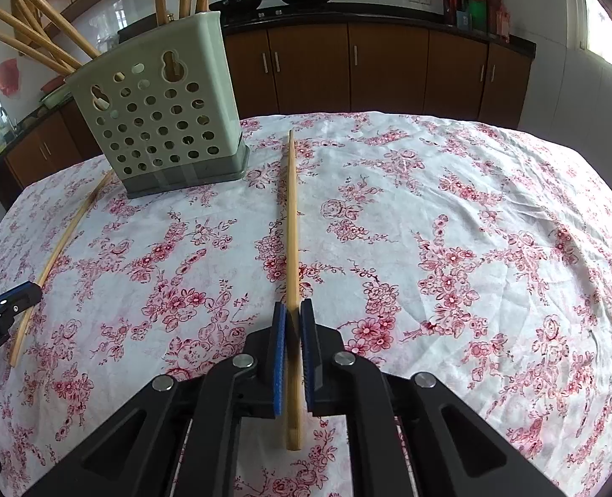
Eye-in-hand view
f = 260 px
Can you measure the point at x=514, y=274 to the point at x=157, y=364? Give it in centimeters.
22

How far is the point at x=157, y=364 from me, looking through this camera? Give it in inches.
5

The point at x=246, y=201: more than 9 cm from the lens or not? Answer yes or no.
yes

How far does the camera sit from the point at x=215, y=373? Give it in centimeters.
7

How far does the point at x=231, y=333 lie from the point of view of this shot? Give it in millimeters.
126

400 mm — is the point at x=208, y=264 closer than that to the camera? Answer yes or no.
yes

